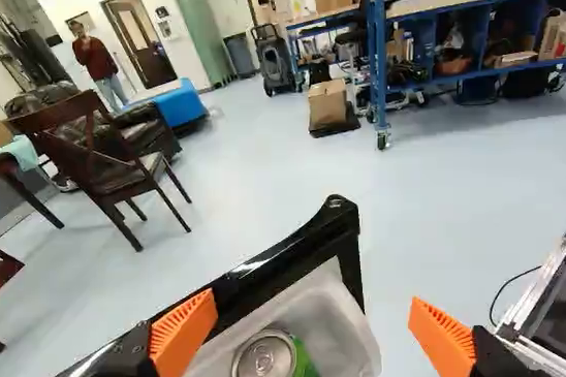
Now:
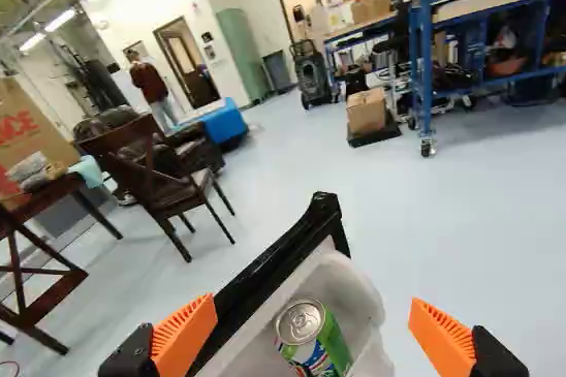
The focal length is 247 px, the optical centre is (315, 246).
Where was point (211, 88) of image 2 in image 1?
[166, 67]
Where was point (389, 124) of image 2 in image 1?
[350, 116]
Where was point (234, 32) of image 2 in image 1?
[193, 9]
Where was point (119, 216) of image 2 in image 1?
[59, 203]
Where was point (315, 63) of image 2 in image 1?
[278, 49]
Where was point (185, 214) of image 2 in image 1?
[134, 200]
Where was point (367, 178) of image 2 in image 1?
[326, 168]
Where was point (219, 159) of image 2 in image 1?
[174, 143]
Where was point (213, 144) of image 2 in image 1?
[166, 127]
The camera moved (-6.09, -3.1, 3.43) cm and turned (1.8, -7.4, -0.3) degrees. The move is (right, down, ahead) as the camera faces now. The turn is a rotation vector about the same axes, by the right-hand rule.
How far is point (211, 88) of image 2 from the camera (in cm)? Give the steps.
Same point in image 1: (166, 67)
Lens distortion: small
Without the rotation = (166, 67) rotated by (-1.8, 7.4, 0.3) degrees = (210, 89)
Shift in x = 210 - 211 = -1 px, too small to triangulate
Depth ≈ 653.0 cm
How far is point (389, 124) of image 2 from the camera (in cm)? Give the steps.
Same point in image 1: (350, 116)
Lens distortion: small
Without the rotation = (350, 116) rotated by (-1.8, 7.4, 0.3) degrees = (383, 123)
Shift in x = 383 - 389 = -6 px, too small to triangulate
Depth ≈ 252.6 cm
